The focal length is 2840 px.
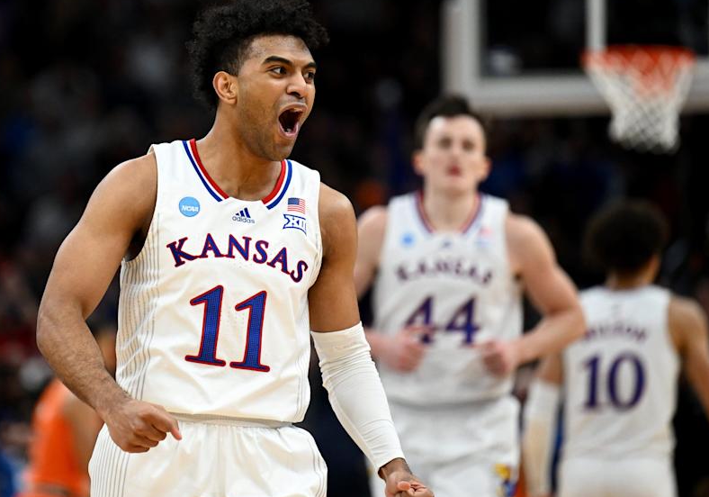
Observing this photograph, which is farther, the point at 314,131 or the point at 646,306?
the point at 314,131

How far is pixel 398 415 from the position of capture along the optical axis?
46.4ft

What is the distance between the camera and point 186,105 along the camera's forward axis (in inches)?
1242

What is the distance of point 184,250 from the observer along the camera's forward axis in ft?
28.9

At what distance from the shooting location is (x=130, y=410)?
7.79m

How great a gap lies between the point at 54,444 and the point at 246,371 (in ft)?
23.8

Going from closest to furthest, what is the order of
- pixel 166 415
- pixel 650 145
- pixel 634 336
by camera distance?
pixel 166 415 < pixel 634 336 < pixel 650 145

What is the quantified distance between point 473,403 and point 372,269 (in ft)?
3.16

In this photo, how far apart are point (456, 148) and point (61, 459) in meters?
3.19

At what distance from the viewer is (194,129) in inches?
1195

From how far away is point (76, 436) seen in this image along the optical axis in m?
15.8

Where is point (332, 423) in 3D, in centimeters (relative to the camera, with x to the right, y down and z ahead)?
(-17, 136, 2212)

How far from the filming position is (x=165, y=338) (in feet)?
28.8

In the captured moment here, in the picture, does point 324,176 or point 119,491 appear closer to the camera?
point 119,491

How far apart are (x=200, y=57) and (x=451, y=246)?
4.92 m

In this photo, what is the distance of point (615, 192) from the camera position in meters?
24.7

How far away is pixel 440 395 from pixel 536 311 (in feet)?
24.7

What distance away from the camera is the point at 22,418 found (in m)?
24.5

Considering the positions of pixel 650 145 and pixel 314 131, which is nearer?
pixel 650 145

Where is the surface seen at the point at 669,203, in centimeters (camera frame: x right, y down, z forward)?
(275, -40, 2477)

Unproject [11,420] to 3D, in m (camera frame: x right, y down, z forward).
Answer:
(-2.98, 1.49, 24.66)

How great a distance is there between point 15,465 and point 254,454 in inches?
548

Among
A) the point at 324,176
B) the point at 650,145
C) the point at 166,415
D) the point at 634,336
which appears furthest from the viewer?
the point at 324,176
